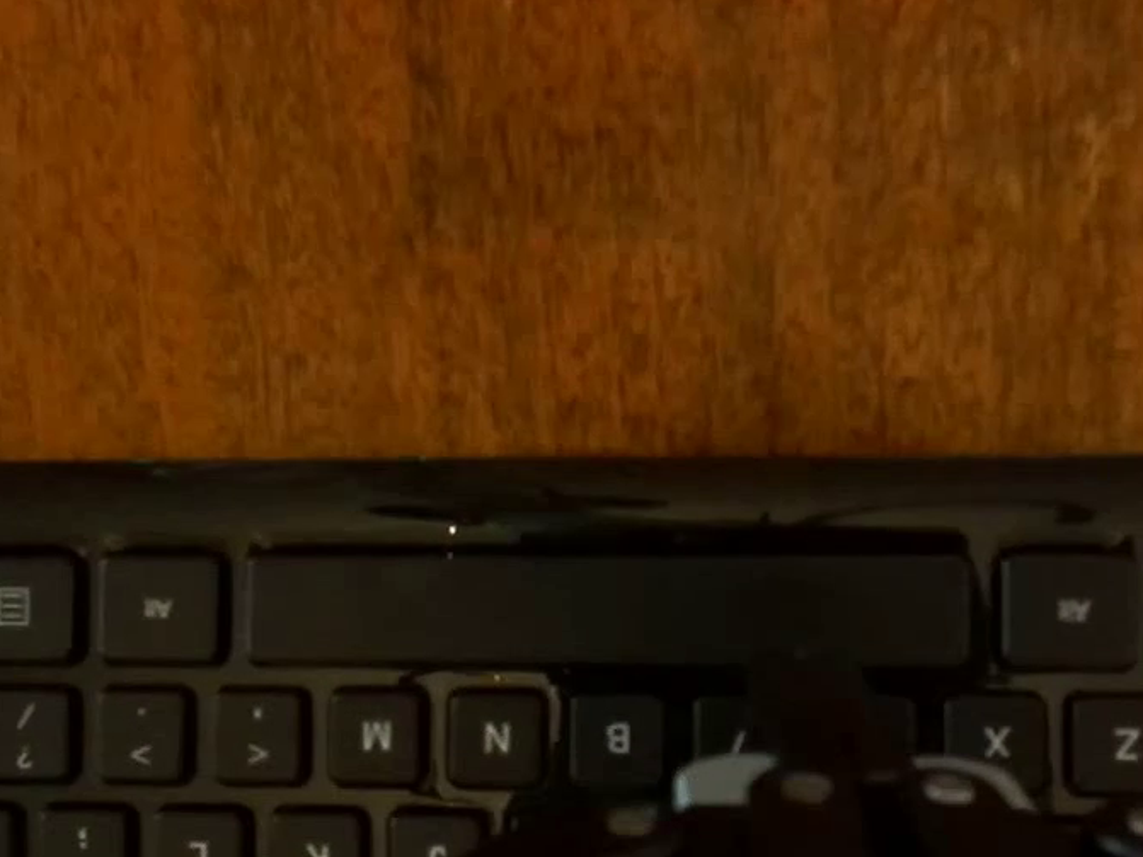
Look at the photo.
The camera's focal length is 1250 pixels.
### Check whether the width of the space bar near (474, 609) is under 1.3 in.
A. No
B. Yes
B

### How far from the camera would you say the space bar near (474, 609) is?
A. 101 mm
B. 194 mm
B

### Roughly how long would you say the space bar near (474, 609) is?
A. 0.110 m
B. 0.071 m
A

